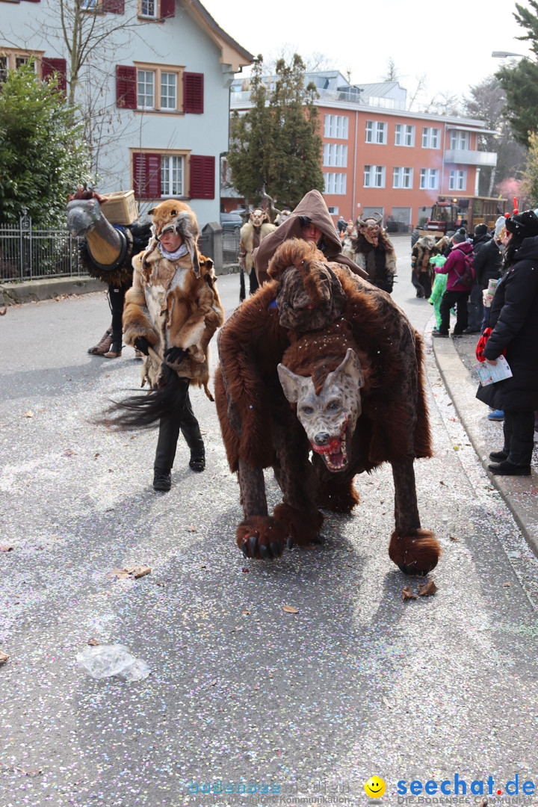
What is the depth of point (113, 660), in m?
3.408
